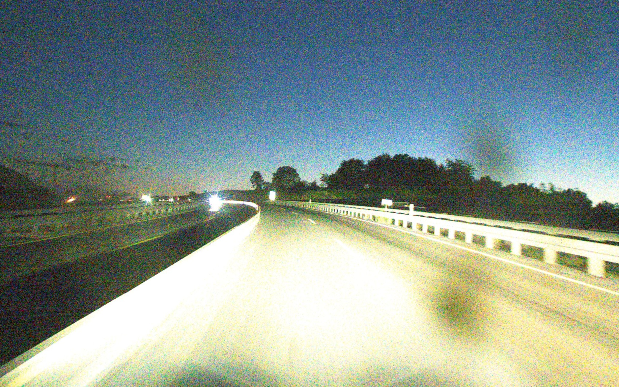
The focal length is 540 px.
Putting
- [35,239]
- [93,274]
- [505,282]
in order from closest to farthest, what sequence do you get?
[505,282] < [93,274] < [35,239]

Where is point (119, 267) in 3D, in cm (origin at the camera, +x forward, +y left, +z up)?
(1137, 395, -146)

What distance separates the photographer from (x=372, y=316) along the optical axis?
22.8ft

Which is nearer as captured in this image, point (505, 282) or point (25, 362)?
point (25, 362)

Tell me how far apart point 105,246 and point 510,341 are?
13106 mm

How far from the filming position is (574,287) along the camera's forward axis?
938cm

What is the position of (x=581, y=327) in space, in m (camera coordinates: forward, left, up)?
(6.49, -3.25, -1.52)

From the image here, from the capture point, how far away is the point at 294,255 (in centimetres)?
1399

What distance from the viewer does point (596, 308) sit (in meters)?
7.66

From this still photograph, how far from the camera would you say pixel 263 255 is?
13928mm

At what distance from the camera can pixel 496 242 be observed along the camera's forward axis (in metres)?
18.5

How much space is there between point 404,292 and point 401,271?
2.62m

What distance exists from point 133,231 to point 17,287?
43.9ft

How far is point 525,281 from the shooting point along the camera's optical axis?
10075 mm

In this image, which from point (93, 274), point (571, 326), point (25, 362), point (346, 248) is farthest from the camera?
point (346, 248)

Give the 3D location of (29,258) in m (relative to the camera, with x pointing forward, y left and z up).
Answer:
(12.81, 6.57, -1.46)

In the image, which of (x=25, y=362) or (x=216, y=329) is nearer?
(x=25, y=362)

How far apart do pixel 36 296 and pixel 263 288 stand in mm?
3423

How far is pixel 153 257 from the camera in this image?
519 inches

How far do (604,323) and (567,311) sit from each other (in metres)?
0.62

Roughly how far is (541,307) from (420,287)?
2149 mm

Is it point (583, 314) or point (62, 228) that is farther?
point (62, 228)

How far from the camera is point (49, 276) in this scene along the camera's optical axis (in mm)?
9973
